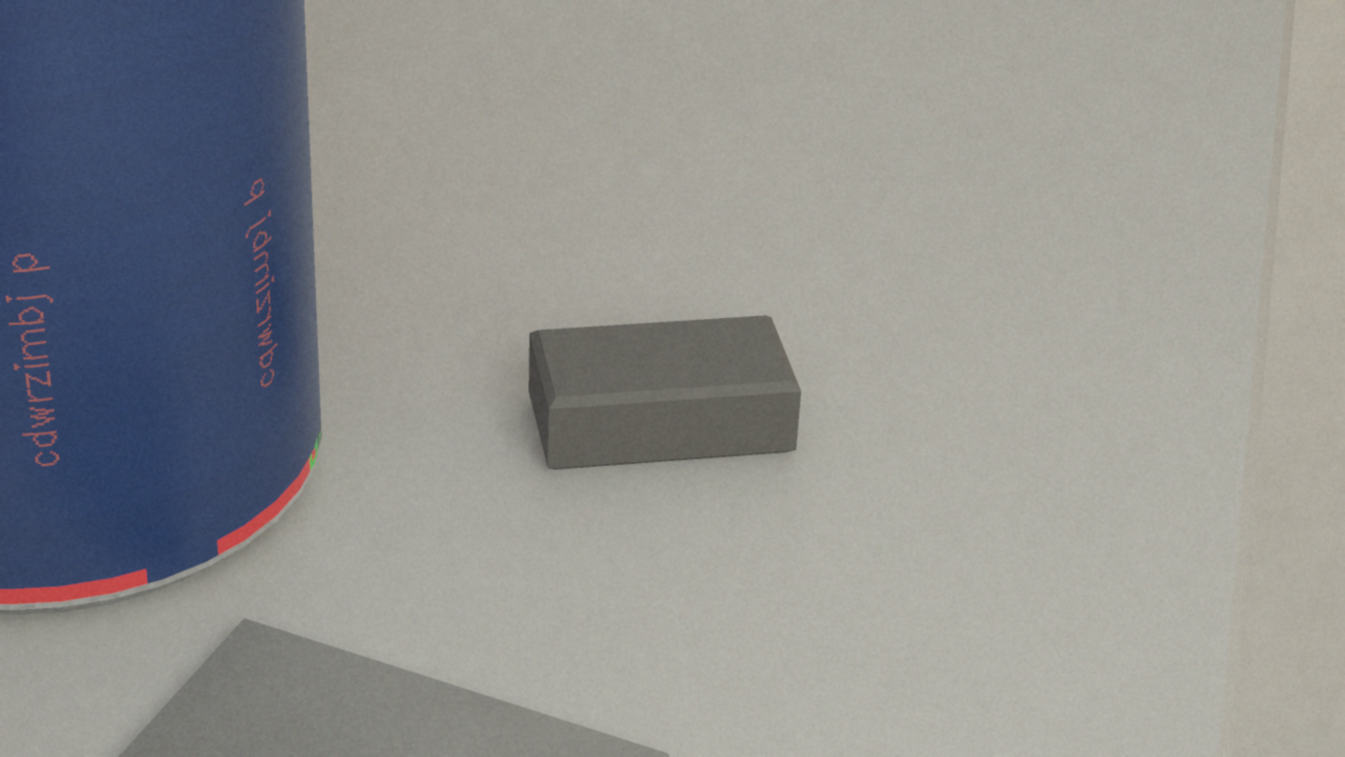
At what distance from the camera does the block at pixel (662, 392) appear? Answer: 35.8 cm
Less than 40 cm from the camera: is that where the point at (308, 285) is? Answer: yes
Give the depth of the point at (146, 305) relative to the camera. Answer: 30.8 cm
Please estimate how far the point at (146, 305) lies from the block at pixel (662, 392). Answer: 8.0 cm
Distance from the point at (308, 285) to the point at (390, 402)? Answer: 4.0 cm
